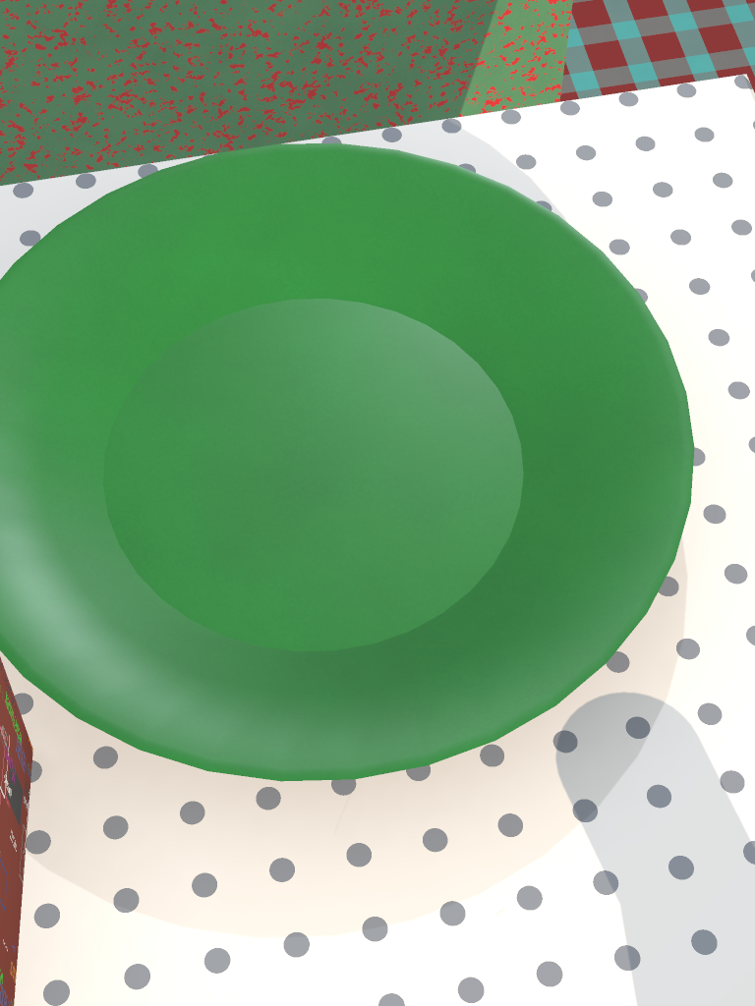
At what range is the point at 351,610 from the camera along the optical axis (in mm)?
443

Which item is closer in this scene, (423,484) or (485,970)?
(485,970)

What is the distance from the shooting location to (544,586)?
0.44 meters

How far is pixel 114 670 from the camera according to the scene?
1.386 feet

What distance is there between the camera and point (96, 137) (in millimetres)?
765

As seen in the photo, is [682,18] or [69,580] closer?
[69,580]

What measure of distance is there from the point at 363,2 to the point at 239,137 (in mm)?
84

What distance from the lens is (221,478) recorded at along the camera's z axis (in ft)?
1.52

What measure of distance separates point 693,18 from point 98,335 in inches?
44.25

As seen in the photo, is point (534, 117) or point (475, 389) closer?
point (475, 389)

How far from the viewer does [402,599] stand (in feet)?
1.46

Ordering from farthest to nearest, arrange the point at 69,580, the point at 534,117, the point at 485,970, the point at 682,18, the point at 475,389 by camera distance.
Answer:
the point at 682,18 → the point at 534,117 → the point at 475,389 → the point at 69,580 → the point at 485,970

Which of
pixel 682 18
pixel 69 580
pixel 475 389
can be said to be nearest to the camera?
pixel 69 580

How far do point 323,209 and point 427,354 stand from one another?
0.05 meters

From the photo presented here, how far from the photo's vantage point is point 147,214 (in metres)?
0.49

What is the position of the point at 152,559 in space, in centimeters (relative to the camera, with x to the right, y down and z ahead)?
(-5.4, 1.4, 45.0)

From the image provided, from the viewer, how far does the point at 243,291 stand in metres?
0.49

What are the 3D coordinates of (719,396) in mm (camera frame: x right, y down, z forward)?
(88, -27, 482)

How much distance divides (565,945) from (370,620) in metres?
0.09

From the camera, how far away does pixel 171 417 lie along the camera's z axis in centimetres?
47.2

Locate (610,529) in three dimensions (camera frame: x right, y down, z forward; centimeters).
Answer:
(5.5, 0.6, 44.4)

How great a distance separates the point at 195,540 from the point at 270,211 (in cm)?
9.7

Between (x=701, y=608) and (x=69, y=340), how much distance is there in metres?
0.17
